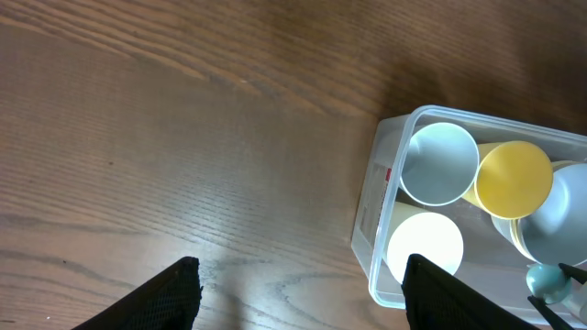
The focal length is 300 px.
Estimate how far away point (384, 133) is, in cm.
32.3
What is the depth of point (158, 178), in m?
0.326
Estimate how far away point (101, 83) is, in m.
0.305
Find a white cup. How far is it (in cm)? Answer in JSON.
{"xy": [441, 165], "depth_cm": 31.0}
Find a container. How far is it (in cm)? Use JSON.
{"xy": [492, 270], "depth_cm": 39.4}
